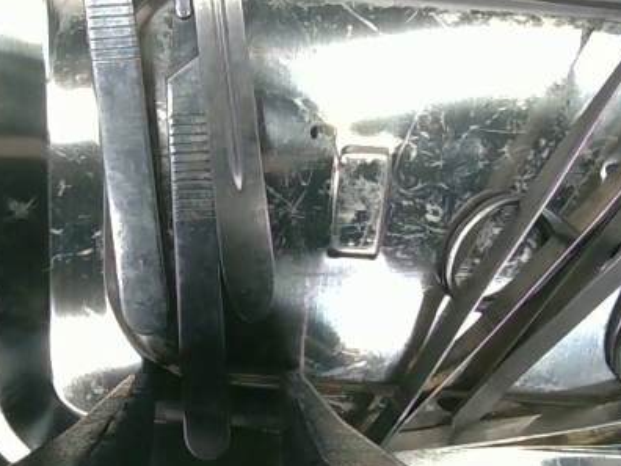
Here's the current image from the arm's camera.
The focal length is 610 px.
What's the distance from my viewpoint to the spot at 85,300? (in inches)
Its depth is about 5.3 in.
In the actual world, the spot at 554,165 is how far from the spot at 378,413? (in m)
Just about 0.069 m.
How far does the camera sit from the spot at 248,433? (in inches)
Close to 5.5 in.
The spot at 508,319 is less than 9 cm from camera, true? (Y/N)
N
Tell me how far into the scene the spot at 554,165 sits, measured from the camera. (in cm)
That's 13.9 cm.
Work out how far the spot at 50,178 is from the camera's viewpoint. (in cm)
The spot at 50,178 sits about 12.9 cm away.
